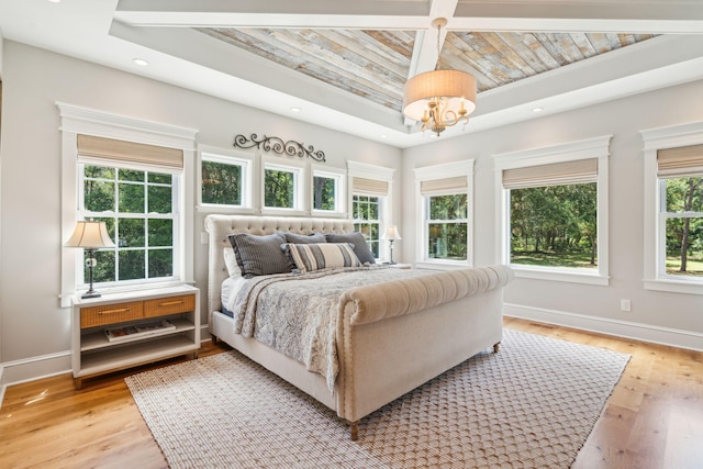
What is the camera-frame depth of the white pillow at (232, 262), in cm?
326.6
